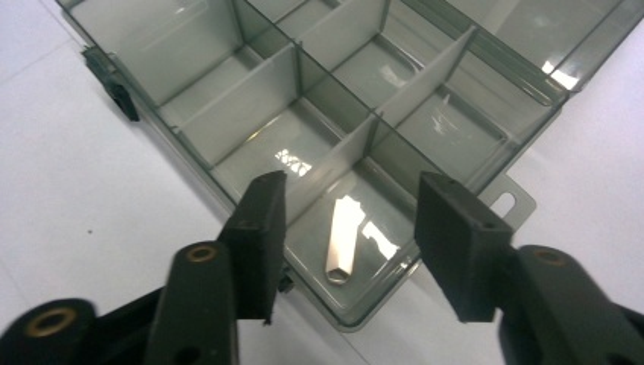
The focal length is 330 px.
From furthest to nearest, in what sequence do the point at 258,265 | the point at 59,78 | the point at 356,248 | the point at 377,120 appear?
the point at 59,78 → the point at 356,248 → the point at 377,120 → the point at 258,265

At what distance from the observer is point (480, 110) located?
0.583 ft

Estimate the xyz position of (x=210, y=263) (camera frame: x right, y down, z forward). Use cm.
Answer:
(-2.1, 1.6, 6.3)

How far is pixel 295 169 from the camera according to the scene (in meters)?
0.167

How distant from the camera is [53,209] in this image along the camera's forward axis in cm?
16.2

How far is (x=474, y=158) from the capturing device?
0.169m

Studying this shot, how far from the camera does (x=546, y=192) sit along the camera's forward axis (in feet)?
0.535

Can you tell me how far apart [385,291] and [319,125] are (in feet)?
0.310

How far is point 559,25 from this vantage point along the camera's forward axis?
0.197 metres

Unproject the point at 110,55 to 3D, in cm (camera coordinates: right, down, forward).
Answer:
(-9.0, -5.4, 14.0)

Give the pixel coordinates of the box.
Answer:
[205,168]

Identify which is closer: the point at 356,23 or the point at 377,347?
the point at 377,347

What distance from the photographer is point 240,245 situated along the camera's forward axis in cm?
7.0

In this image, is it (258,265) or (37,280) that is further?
(37,280)

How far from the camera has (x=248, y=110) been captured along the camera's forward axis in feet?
0.498

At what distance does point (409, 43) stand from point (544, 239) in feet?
0.415

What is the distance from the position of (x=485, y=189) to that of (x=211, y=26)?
0.487ft
